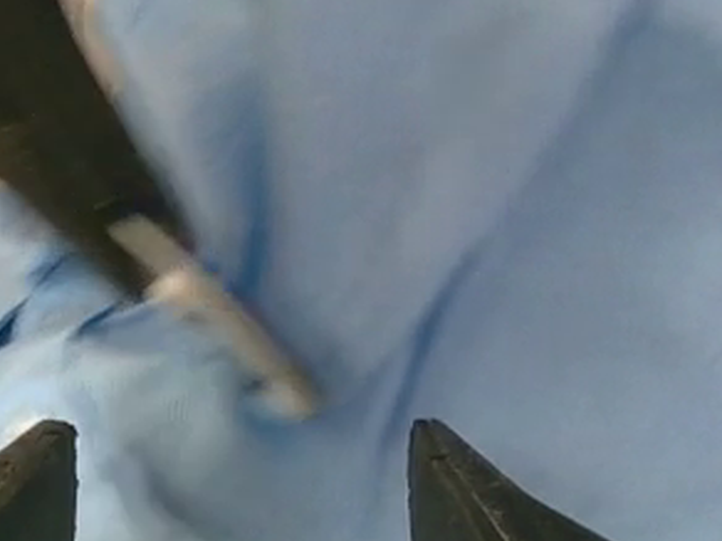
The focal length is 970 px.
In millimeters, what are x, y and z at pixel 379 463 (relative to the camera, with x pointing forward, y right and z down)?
(237, 4, 47)

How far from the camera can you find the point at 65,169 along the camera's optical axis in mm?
121

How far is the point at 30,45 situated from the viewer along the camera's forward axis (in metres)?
0.112

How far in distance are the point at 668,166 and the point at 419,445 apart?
11.3cm

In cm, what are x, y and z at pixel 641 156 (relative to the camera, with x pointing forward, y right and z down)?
(22.2, 6.2, -2.5)

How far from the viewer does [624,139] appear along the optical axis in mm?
222

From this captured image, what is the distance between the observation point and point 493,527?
0.325ft

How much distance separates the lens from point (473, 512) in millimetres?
103

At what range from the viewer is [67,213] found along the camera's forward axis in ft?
0.408

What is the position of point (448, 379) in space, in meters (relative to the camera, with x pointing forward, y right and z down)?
(0.238, 0.021, 0.027)

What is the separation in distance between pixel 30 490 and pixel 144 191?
0.138 ft

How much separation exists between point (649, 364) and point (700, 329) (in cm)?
1.4

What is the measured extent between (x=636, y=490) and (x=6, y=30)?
6.99 inches

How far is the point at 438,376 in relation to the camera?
0.780 ft

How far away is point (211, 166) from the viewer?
237mm

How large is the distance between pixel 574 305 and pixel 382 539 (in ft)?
0.241

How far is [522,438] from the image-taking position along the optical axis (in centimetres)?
23.6

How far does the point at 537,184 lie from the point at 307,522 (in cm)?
9.8
